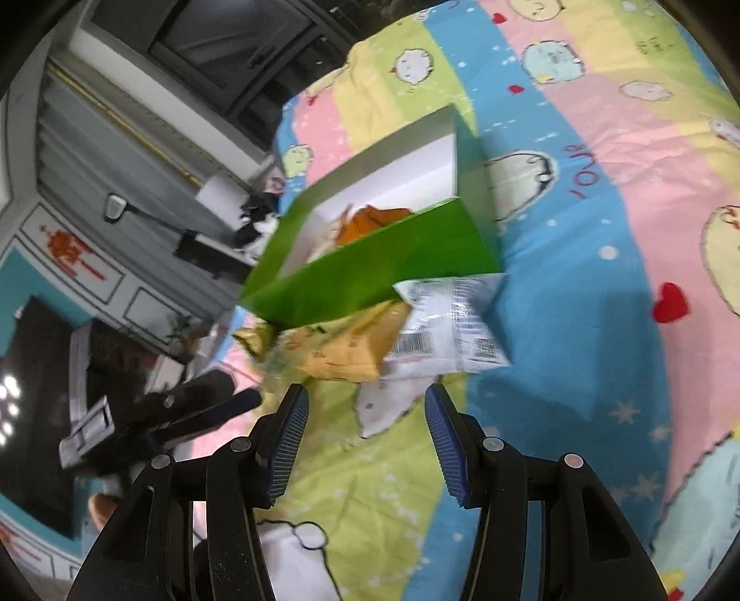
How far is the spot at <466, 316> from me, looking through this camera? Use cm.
14 cm

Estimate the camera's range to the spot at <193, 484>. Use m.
0.06 m

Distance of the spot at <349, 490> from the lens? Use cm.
17 cm

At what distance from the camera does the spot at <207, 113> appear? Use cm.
95 cm

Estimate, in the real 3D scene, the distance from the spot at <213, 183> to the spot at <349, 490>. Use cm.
119 cm

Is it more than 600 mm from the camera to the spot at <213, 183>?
yes

